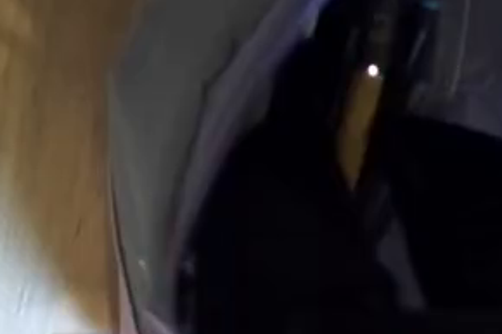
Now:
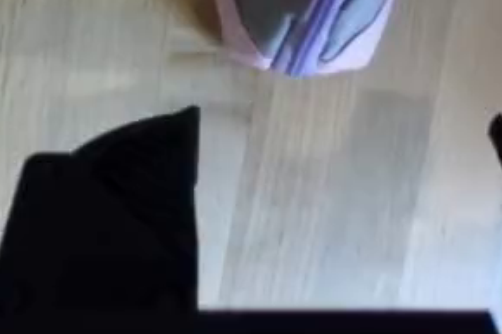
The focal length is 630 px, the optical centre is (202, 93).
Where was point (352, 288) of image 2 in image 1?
out of view
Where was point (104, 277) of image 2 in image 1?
on the gripper
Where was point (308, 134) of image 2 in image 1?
out of view
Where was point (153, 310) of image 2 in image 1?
on the gripper
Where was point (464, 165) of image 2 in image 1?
out of view
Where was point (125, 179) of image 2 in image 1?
on the gripper
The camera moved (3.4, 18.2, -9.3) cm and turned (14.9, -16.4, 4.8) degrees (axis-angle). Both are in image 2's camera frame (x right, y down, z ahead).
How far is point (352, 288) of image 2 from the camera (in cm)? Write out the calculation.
Match in image 1: out of view, so can't triangulate
Depth by eye ≈ 32.0 cm
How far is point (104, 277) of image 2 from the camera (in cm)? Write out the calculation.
Match in image 1: it moves with the camera, so can't triangulate
Depth by eye ≈ 12.3 cm
